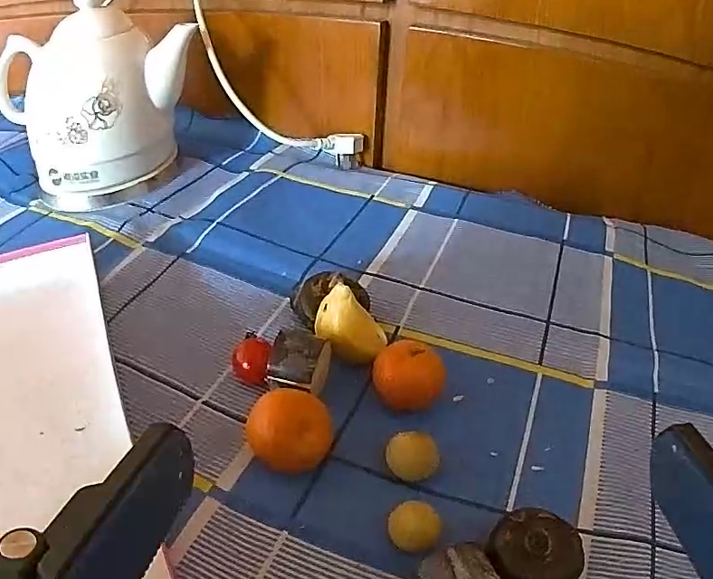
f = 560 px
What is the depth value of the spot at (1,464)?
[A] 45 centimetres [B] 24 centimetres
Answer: [B]
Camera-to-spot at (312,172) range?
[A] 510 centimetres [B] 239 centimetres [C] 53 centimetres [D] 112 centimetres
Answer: [C]
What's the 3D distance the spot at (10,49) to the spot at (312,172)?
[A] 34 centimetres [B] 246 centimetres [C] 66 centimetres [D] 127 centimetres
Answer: [A]
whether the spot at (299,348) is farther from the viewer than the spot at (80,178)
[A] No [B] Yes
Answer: [A]
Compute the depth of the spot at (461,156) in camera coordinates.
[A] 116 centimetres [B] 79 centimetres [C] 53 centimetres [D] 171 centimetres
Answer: [C]
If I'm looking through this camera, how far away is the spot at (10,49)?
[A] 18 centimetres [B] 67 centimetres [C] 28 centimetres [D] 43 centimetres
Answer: [D]
